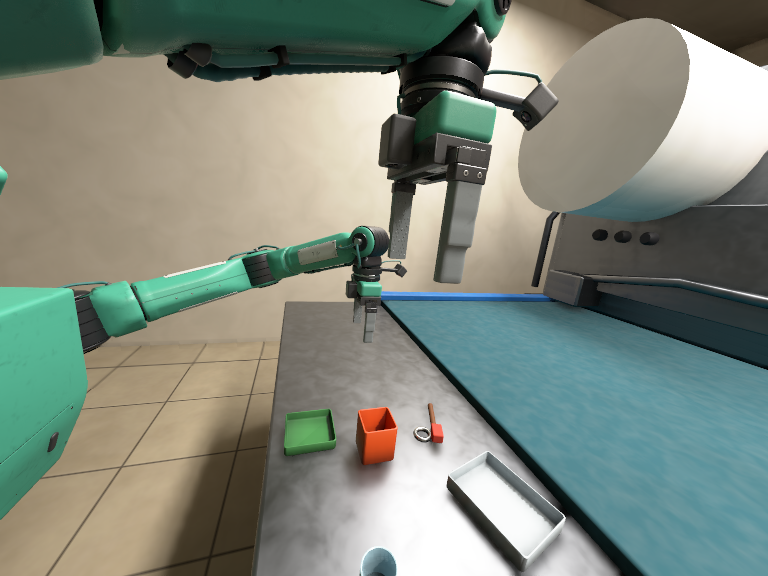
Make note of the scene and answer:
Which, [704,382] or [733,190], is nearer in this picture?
[704,382]

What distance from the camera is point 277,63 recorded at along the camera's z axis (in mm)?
124

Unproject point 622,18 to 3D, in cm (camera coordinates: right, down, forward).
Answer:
(282.8, -319.6, 329.8)

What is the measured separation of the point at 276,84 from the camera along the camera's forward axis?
8.145ft

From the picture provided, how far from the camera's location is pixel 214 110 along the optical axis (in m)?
2.401

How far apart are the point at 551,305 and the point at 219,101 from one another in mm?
3231

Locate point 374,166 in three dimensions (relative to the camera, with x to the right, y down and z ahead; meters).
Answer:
(-0.099, -1.268, 2.903)

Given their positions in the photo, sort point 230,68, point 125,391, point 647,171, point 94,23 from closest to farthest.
point 94,23, point 230,68, point 647,171, point 125,391

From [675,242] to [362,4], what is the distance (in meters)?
2.272

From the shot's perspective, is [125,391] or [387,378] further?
[125,391]

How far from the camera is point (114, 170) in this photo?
7.578ft

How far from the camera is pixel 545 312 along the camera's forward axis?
193.0cm

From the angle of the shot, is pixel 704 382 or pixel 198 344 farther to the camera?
pixel 198 344

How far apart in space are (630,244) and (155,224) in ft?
12.254

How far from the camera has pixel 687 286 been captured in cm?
153.9

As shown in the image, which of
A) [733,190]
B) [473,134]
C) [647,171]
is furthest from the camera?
[733,190]

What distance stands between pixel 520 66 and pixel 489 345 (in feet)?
11.244

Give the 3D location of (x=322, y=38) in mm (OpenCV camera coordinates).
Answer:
(-28, -113, 126)

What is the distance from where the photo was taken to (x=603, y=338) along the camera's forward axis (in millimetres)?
1522

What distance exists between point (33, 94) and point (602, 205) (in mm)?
3946

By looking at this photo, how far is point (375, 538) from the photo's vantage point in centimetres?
49.5

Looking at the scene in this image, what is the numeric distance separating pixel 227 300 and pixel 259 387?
1.059 m

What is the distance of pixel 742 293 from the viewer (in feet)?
4.456
